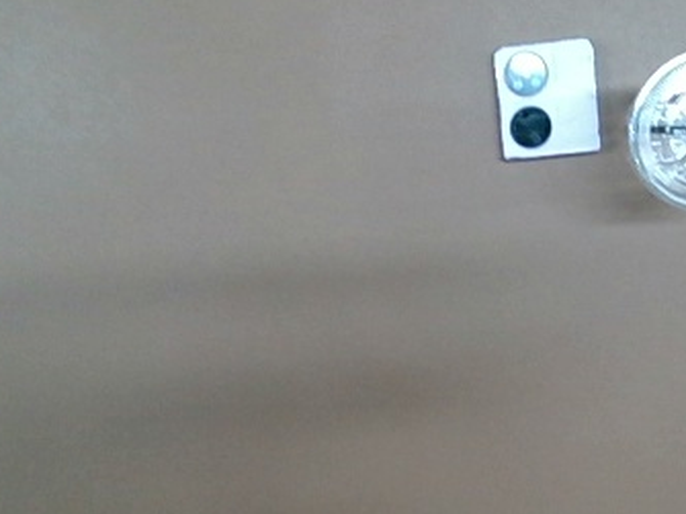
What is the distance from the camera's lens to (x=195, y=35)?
0.65 metres

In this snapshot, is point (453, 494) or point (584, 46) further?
point (453, 494)

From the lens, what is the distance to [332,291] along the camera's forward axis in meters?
0.66

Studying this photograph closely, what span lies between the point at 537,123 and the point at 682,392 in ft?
0.81

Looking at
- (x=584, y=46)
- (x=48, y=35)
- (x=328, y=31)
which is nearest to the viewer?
(x=584, y=46)

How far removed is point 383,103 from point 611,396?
0.30m

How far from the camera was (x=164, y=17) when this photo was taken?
657 millimetres

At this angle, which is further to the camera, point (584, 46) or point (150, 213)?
point (150, 213)

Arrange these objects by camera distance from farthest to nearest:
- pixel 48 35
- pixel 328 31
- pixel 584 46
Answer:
pixel 48 35, pixel 328 31, pixel 584 46

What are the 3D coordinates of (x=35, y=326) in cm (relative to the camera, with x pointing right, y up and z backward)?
(-25.9, -6.1, -72.2)

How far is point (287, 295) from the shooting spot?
67.0 centimetres

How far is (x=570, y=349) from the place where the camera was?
625 mm

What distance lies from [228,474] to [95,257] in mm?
216

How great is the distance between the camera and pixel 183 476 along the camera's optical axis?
0.71 metres

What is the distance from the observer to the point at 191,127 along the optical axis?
2.185 feet

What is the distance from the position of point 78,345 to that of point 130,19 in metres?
0.28

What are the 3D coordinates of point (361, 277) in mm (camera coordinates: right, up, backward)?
(17, -17, -654)

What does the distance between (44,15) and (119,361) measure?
287 mm

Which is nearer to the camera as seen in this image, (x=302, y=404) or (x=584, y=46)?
(x=584, y=46)

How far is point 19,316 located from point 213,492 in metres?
0.22

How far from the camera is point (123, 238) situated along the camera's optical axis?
69.3 centimetres

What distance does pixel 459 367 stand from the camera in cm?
64.8

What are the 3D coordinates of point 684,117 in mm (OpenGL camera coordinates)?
(207, 85, -459)
